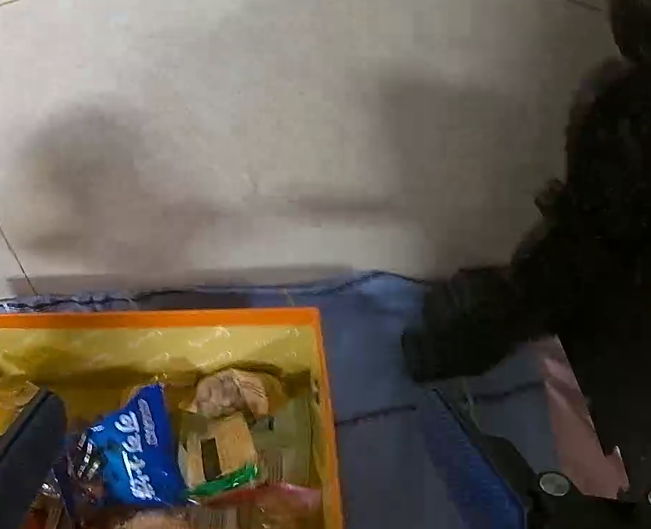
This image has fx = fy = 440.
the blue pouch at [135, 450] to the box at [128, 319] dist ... 9.5 centimetres
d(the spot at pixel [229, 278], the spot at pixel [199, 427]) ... 14.7 centimetres
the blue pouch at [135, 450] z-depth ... 26.0 centimetres
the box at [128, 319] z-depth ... 29.3 centimetres
